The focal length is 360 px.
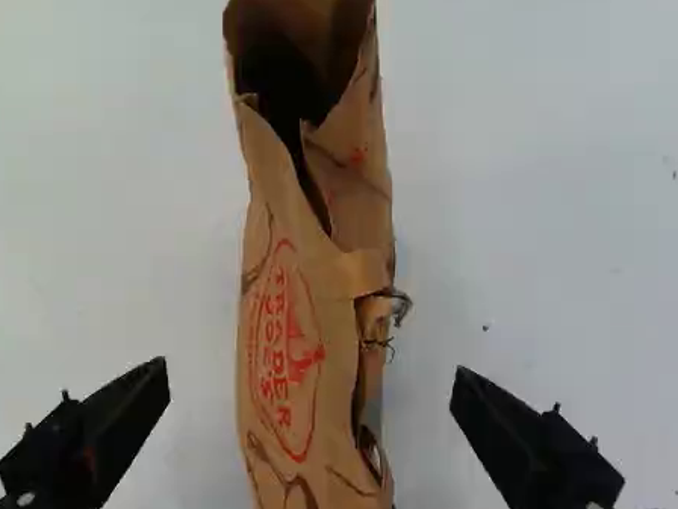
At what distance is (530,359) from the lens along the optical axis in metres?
0.505

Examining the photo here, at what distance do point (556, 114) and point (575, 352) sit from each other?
320 mm

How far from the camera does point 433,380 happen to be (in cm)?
49.1

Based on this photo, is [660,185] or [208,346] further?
[660,185]

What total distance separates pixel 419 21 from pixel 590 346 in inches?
19.24

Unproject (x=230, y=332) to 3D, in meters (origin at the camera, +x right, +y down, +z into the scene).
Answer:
(-0.145, 0.105, 0.465)

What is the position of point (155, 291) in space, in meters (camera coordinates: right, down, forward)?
(-0.244, 0.049, 0.457)

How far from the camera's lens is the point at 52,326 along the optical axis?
441 millimetres

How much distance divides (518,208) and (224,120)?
402 millimetres

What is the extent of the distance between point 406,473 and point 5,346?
1.887 feet

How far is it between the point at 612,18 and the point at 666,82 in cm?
11.3

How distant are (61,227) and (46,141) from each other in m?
0.112

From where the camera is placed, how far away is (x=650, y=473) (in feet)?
1.695

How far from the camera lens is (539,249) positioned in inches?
20.12

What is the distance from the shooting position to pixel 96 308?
44.8cm

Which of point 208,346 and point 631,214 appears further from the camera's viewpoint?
point 631,214

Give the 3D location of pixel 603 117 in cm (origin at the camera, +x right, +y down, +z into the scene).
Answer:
(34.8, -17.9, 52.5)

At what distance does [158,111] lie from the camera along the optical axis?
1.525 feet

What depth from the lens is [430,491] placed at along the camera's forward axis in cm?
48.3

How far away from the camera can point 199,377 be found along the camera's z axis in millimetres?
458

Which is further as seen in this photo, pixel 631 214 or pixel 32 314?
pixel 631 214
